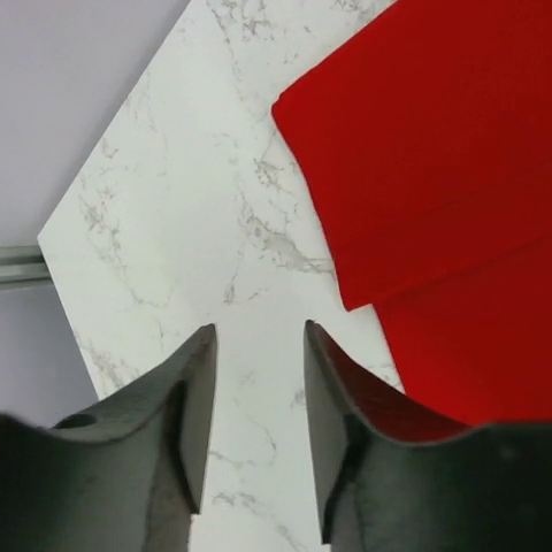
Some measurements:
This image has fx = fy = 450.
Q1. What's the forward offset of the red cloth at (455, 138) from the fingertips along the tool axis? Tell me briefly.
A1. 3.0 inches more.

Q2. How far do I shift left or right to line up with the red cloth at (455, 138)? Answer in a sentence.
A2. It's 3.1 inches to the right.

